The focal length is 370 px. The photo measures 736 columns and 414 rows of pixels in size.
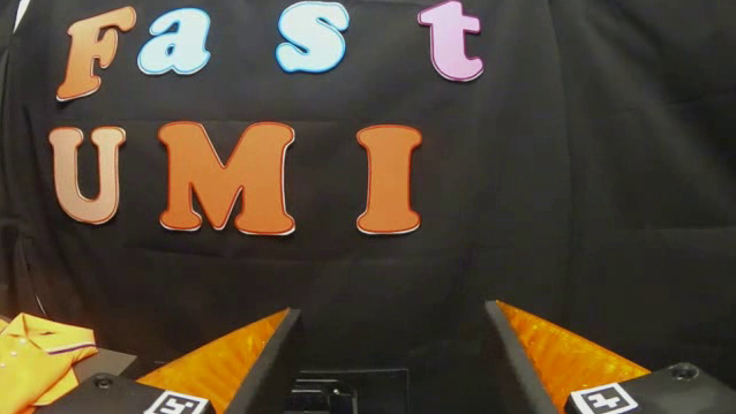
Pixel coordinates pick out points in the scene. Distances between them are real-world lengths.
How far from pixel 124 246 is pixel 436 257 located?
89.8 centimetres

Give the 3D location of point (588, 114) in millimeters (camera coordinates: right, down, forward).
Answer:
(671, -301, 953)

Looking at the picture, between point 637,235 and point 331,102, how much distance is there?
3.077 feet

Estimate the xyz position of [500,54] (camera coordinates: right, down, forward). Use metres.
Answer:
(0.400, -0.521, 0.986)

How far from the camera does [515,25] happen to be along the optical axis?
984 mm

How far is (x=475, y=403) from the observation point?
3.469 ft

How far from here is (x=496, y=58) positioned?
0.99 meters

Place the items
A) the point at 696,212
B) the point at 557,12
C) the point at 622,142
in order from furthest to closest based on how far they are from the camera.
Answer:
the point at 557,12 > the point at 622,142 > the point at 696,212

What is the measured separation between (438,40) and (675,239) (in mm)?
926

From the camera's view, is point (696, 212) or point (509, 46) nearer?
point (696, 212)

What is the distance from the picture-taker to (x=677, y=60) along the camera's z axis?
2.070 feet

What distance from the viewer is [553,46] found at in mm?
993

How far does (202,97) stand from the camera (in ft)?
2.92

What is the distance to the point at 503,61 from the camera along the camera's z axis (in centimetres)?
99.0

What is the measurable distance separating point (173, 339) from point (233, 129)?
0.75 meters

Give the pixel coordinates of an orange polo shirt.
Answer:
[6, 361]

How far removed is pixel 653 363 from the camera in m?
0.71

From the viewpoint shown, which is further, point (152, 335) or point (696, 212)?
point (152, 335)
